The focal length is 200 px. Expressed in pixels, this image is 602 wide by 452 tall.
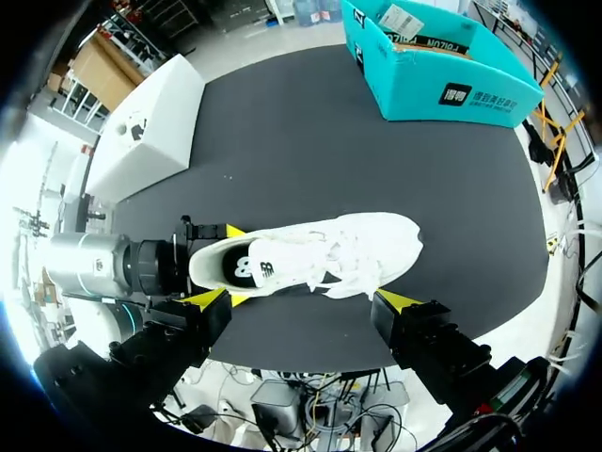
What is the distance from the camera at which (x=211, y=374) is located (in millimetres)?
1036

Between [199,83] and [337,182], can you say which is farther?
[199,83]

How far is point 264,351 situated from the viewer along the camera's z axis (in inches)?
10.95

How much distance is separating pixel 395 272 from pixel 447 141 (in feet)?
0.856

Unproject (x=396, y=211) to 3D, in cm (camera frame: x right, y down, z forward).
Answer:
(14.0, -1.6, 27.3)

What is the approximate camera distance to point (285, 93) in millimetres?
356

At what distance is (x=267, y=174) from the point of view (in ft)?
1.077

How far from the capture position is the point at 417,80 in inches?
7.59

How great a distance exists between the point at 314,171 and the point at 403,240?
174mm

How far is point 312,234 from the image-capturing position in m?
0.203

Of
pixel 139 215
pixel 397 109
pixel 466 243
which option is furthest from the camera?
pixel 139 215

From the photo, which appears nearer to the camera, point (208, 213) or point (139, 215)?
point (208, 213)

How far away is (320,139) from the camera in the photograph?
1.048 ft

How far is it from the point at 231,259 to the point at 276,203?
111 mm

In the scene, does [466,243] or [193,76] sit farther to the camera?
[193,76]

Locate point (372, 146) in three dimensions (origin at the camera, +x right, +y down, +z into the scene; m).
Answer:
(0.114, -0.125, 0.298)

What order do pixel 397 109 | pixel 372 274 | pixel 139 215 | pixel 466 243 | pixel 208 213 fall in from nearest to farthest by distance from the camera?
pixel 372 274 < pixel 466 243 < pixel 397 109 < pixel 208 213 < pixel 139 215

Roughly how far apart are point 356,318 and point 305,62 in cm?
54.0

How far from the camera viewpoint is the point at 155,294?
172 mm

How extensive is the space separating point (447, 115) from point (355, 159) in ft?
0.696

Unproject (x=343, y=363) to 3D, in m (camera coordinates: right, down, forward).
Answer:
(0.065, 0.221, 0.251)

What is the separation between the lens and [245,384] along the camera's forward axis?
3.205ft

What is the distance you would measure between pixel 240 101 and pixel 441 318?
494 millimetres
